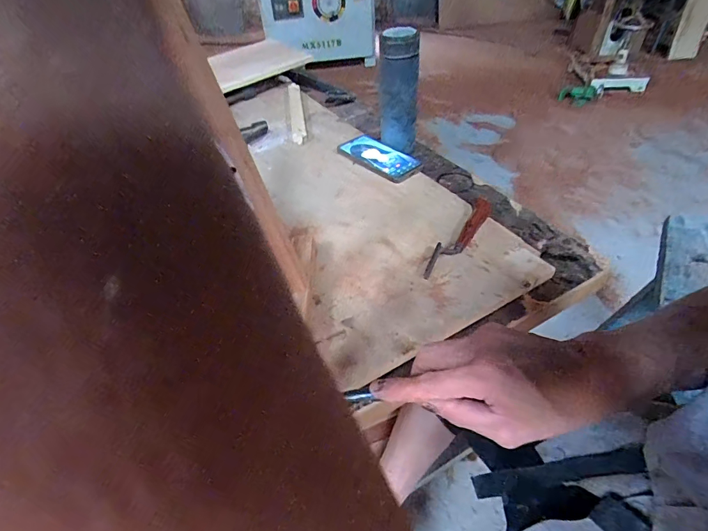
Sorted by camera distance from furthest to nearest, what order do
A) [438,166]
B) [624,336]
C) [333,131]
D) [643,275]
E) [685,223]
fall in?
[643,275] > [685,223] > [333,131] > [438,166] > [624,336]

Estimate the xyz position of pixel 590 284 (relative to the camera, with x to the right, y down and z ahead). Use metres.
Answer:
(0.319, 0.026, 0.525)

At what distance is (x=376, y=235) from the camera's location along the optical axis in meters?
0.570

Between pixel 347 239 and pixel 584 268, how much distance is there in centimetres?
33.0

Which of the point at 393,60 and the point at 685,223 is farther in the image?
the point at 685,223

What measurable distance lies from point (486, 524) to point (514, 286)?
0.734 metres

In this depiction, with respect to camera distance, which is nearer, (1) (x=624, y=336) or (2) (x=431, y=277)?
(1) (x=624, y=336)

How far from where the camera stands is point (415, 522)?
0.932 meters

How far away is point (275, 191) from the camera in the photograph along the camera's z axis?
652 millimetres

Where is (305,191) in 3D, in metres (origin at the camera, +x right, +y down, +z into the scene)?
(-0.083, -0.128, 0.669)

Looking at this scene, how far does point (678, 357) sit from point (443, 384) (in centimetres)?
16.1

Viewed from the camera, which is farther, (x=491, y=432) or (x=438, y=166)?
(x=438, y=166)

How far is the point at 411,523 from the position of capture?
0.934m

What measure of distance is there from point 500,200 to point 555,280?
7.36 inches

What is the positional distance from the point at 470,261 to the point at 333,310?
19.8 centimetres

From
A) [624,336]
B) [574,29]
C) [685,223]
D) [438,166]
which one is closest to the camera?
[624,336]

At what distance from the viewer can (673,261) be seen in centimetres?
83.5

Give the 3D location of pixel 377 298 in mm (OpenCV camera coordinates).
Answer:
(30, 42, 491)

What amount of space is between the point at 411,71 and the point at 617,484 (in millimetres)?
648

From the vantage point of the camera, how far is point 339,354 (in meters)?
0.427

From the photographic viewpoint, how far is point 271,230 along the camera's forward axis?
394 millimetres

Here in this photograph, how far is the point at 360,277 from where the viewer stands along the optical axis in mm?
516

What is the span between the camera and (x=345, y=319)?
0.467 m
